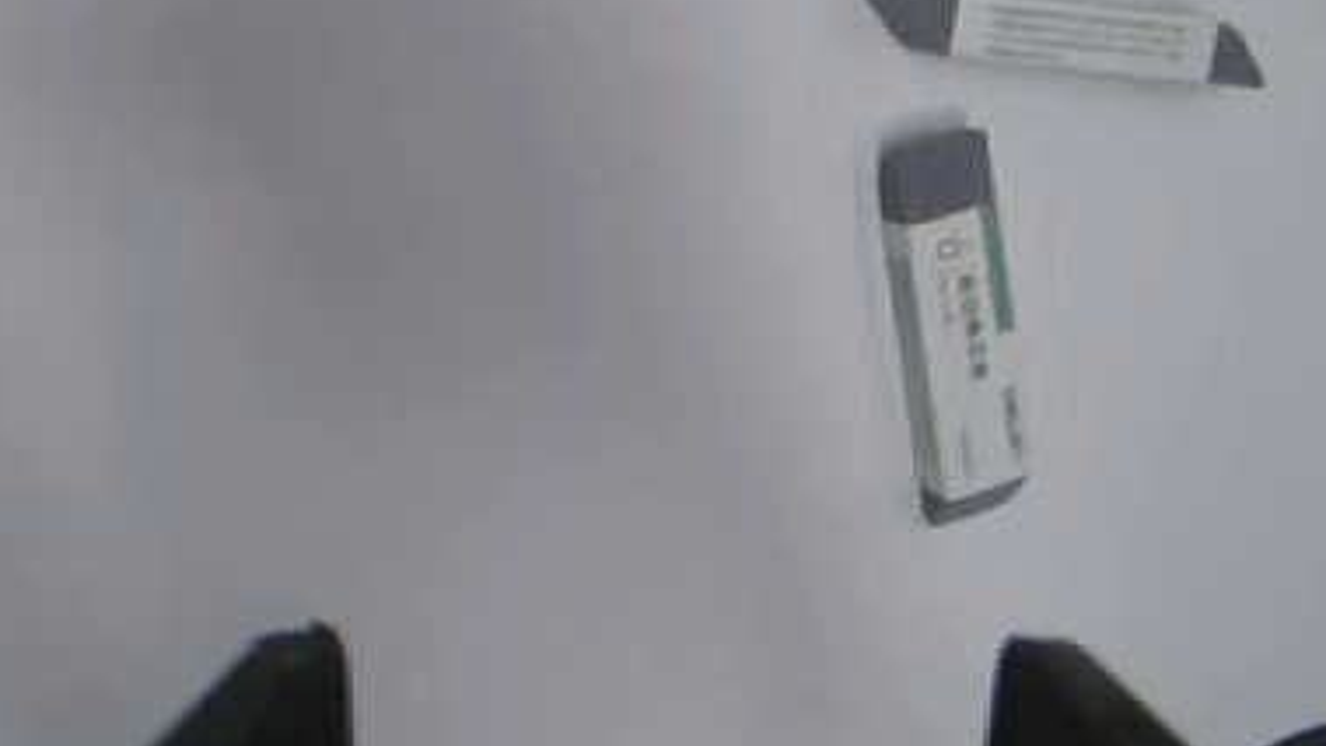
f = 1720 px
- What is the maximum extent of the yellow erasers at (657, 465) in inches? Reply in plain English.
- I can't tell, because I don't see any yellow erasers.
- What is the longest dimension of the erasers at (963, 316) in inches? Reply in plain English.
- About 2.4 in, I think.
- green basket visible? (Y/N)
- N
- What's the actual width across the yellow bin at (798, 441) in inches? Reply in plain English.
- I can't find the yellow bin in this picture.
